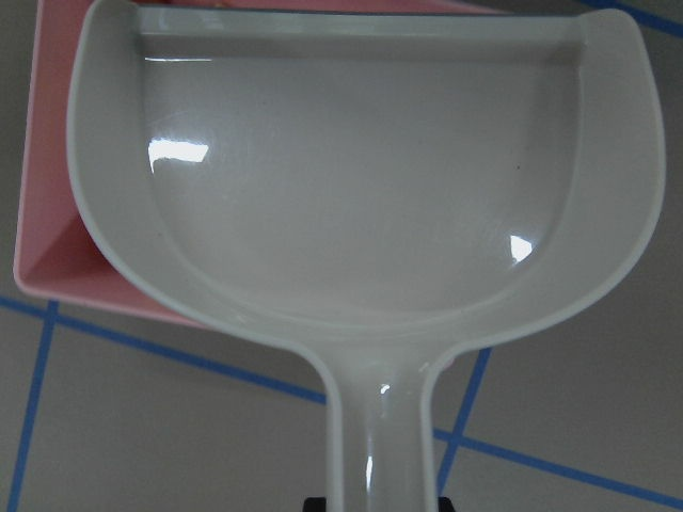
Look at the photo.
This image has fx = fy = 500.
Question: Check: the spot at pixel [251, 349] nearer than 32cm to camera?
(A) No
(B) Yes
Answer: A

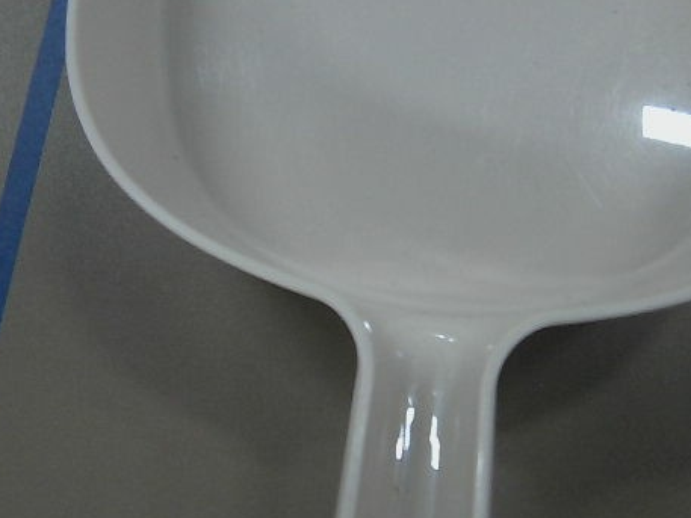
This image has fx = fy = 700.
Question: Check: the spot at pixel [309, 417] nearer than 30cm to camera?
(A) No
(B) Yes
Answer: B

